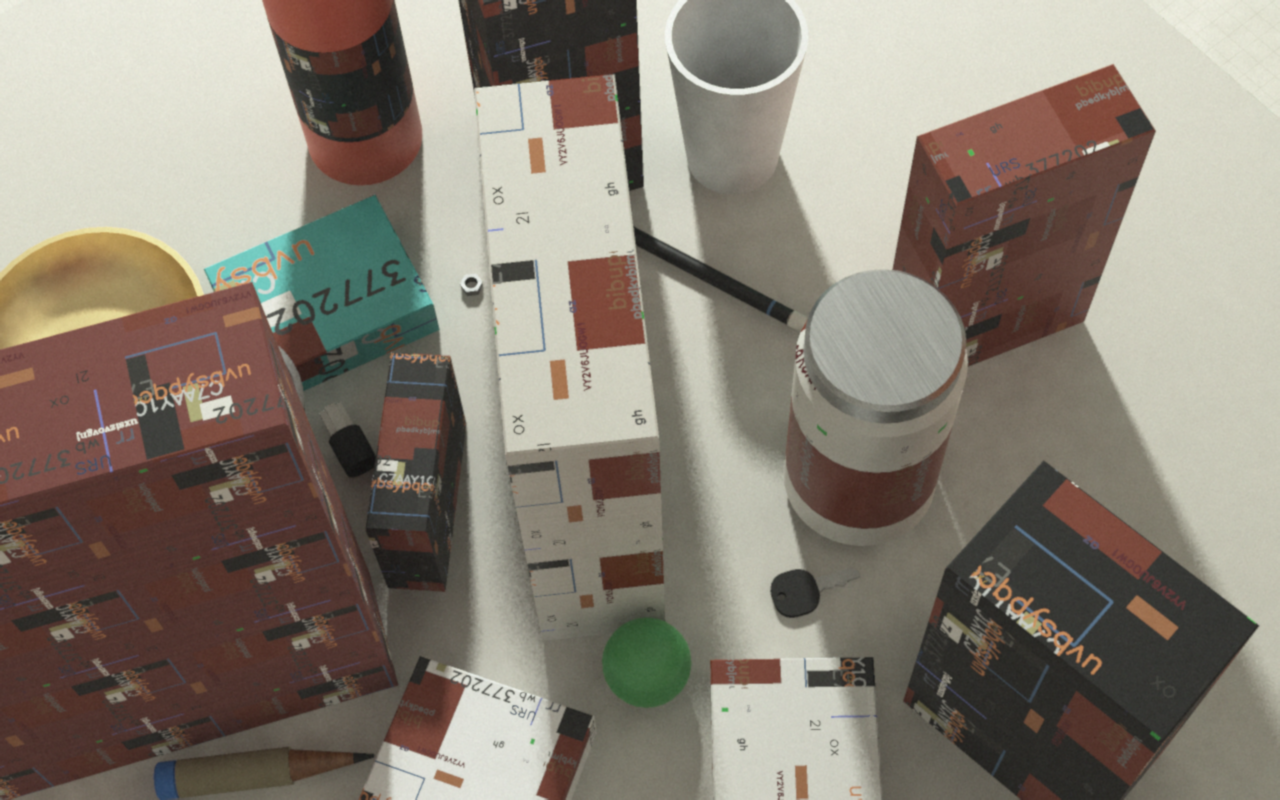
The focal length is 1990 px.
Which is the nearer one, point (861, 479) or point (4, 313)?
point (861, 479)

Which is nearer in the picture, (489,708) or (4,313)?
(489,708)

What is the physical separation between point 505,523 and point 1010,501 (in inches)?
10.78

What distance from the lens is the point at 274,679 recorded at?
33.54 inches

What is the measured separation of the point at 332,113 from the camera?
96.5 cm

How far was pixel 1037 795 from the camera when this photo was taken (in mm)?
854

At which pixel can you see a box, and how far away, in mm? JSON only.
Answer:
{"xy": [572, 353], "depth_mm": 743}

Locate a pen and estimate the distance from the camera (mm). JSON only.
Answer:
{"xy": [719, 280], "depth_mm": 985}

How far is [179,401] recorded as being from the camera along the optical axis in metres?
0.659

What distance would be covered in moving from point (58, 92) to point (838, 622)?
1.635 feet

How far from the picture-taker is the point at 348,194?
1021 mm

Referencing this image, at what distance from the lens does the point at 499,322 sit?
0.750 metres

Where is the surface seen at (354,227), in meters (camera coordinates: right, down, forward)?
(-0.141, -0.085, 0.980)

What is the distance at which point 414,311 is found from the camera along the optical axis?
958mm

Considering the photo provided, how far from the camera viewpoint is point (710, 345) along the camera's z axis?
3.207 feet

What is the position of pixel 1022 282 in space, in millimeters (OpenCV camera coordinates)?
(174, -54, 907)

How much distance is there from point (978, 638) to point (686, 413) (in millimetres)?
234

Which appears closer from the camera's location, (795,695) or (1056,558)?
(1056,558)

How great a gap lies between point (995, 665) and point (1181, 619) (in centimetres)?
7.9
